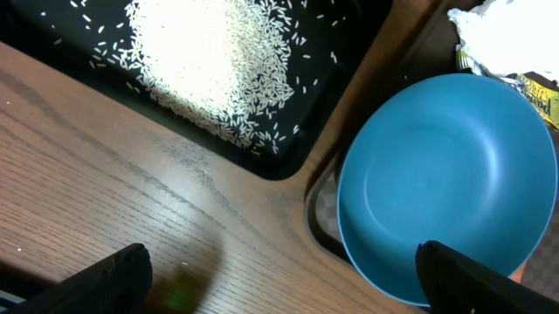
Depth of the surface at x=129, y=193 from the viewer, in cm? No need to be exact. Tell me briefly.
Roughly 25 cm from the viewpoint.
Report the depth value at the surface at x=82, y=178. In cm, please. No need to be exact. Tell me briefly.
Close to 25 cm.
which is deeper the surface at x=474, y=276 or the surface at x=72, y=128
Tell me briefly.
Farther: the surface at x=72, y=128
How far away does the surface at x=63, y=37 sit from the point where this was shot, in cm? No need to be exact. Tell me briefly.
About 22 cm from the camera.
Along the viewing direction, how far away is the surface at x=479, y=62, in cm? No need to be exact. Tell me briefly.
The surface at x=479, y=62 sits about 26 cm away.
I'd like the distance from the camera to the surface at x=321, y=235. In cm, please. No need to be exact. Tell me briefly.
Around 28 cm.
